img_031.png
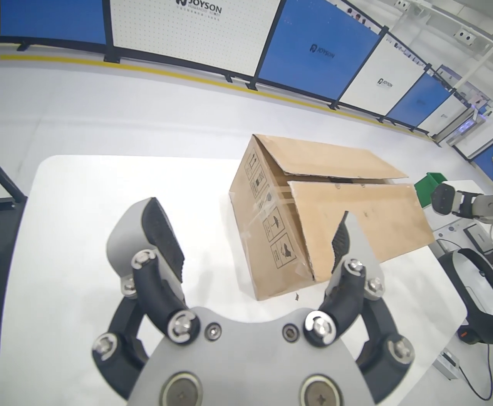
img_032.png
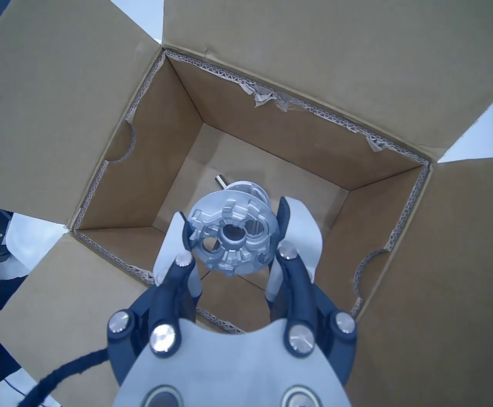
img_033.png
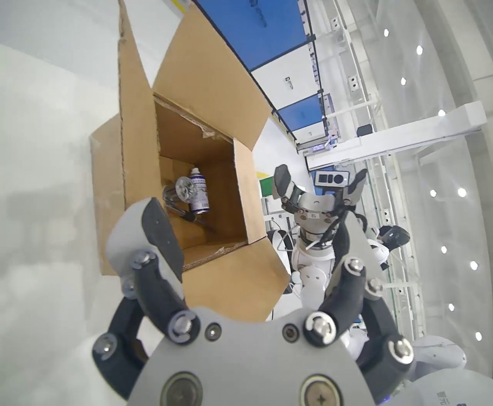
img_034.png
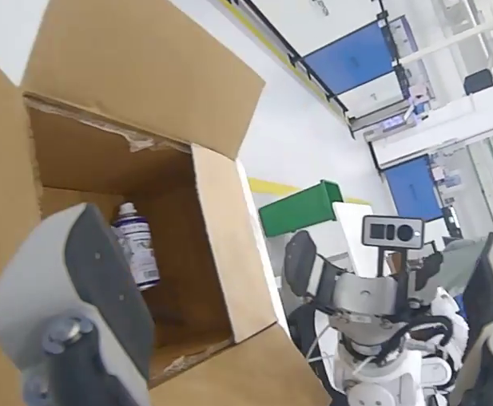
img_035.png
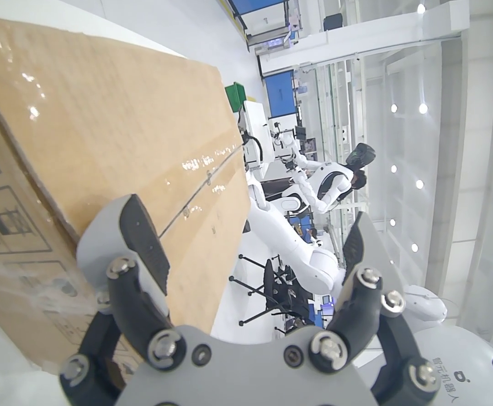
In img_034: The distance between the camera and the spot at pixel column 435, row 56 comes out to 18 feet.
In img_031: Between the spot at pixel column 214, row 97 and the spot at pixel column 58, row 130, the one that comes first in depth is the spot at pixel column 58, row 130.
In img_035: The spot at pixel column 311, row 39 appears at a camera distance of 16 feet.
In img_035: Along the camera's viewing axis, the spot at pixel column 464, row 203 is 13 feet out.
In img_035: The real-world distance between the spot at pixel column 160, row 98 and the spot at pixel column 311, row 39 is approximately 20 feet.
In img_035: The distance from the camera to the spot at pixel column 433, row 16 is 11 feet.
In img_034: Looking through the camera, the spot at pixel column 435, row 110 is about 18 feet away.
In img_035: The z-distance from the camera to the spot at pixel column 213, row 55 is 9 feet.
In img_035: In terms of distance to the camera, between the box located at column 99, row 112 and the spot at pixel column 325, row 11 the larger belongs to the spot at pixel column 325, row 11.
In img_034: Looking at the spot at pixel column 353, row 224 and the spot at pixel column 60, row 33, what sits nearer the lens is the spot at pixel column 60, row 33.
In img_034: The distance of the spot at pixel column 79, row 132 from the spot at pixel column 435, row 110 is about 20 feet.
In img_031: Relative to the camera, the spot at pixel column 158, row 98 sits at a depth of 5 feet.
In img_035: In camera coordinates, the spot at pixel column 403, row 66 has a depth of 15 feet.
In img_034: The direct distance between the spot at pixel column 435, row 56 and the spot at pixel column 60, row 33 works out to 21 feet.
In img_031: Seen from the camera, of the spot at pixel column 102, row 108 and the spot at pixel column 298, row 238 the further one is the spot at pixel column 102, row 108.
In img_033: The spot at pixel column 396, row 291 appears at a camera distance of 18 feet.
